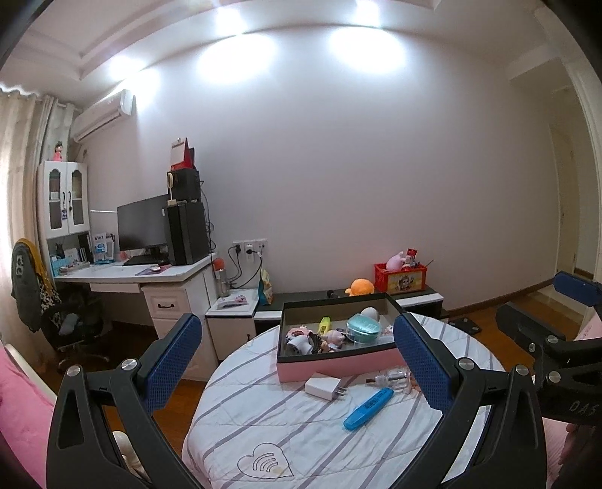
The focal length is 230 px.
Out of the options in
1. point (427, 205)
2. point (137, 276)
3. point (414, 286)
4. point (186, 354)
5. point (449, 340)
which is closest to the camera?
point (186, 354)

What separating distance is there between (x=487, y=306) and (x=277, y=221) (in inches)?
81.76

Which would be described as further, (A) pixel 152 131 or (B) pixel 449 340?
(A) pixel 152 131

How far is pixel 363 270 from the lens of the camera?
1575mm

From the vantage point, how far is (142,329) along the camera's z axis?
1.80 metres

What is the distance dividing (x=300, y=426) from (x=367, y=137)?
1.62 meters

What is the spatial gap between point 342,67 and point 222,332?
202.9 centimetres

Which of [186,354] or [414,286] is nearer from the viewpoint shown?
[186,354]

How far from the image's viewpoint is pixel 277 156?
1.47 m

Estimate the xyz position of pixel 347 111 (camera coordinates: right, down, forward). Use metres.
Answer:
(0.365, -0.949, 1.397)

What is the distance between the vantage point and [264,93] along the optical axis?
1390 millimetres

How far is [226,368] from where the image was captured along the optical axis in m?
0.40

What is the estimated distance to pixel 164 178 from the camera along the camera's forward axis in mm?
1512

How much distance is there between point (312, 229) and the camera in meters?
1.54

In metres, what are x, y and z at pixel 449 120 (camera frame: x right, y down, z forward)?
(1.242, -1.025, 1.358)

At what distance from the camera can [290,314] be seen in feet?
1.88

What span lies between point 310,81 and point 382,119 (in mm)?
585

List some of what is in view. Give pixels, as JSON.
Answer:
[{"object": "clear bottle", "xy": [391, 376]}]
